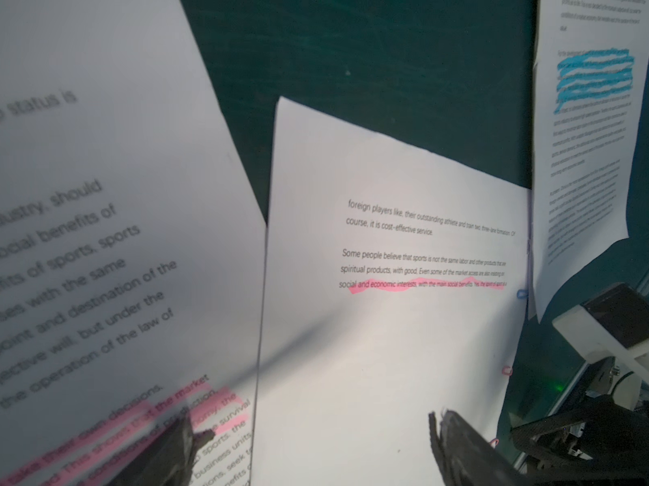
How far off is pixel column 231, row 335 from whoever took this picture?
3.7 inches
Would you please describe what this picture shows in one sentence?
Printed sheets of paper, some marked with coloured highlighter, lie on a dark green surface, with dark gripper fingers at the bottom edge and a white and black device at the lower right.
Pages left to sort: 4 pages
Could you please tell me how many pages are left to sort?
There are 4 pages left to sort.
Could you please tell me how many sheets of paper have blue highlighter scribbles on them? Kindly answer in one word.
One
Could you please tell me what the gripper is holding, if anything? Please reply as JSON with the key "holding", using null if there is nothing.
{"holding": null}
